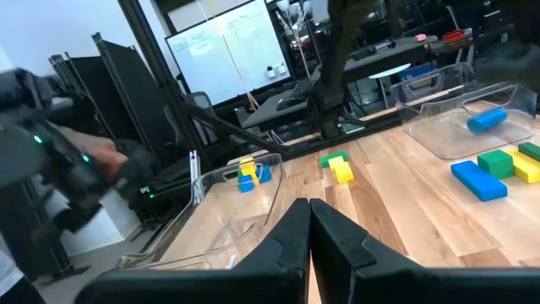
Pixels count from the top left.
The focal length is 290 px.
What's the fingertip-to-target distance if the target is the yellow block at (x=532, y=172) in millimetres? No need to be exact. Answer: From the fingertips, the distance to the yellow block at (x=532, y=172) comes to 391 millimeters.
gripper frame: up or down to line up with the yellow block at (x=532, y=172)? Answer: In the tool frame, the vertical direction toward the yellow block at (x=532, y=172) is down.
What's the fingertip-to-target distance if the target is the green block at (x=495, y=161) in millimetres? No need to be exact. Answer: From the fingertips, the distance to the green block at (x=495, y=161) comes to 387 millimeters.
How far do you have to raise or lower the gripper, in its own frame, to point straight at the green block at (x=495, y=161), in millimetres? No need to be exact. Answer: The TCP, moving up or down in the gripper's own frame to center on the green block at (x=495, y=161), needs to go 81 millimeters down.
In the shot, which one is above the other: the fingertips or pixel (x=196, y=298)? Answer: The fingertips appear above pixel (x=196, y=298) in the shot.
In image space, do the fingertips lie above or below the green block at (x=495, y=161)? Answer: The fingertips appear below the green block at (x=495, y=161) in the image.
